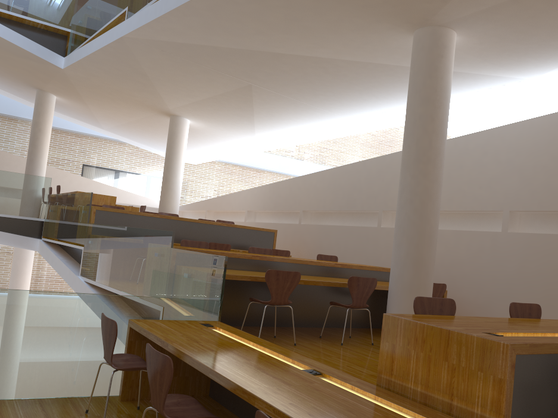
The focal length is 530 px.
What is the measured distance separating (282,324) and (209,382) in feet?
5.89

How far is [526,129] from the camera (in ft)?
20.7

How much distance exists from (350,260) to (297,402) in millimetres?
6498

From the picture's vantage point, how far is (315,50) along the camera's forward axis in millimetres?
6581

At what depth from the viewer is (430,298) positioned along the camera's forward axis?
3.36 metres

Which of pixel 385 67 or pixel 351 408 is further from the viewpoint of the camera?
pixel 385 67

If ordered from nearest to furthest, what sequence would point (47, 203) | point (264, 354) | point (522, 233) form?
1. point (264, 354)
2. point (522, 233)
3. point (47, 203)

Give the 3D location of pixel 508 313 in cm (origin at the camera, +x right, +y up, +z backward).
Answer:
(270, -123, -620)

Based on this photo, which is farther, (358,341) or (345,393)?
(358,341)

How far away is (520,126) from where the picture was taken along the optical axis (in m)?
6.40

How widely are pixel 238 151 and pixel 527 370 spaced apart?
11119 millimetres

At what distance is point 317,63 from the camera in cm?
703

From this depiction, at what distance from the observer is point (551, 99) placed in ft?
20.5

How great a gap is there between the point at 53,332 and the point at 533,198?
5.24m

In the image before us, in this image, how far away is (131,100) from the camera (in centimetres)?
1096

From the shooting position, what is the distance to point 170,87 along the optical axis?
9355 millimetres

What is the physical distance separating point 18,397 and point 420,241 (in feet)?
12.0

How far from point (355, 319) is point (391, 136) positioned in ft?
10.7

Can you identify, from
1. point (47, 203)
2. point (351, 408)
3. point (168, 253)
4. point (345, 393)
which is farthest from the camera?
point (47, 203)

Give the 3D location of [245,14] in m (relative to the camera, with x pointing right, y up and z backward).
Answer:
(-0.36, 2.12, -5.77)

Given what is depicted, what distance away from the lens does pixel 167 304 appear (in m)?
4.22

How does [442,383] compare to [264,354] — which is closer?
[442,383]

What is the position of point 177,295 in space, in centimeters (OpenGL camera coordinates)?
(-98, -83, -508)
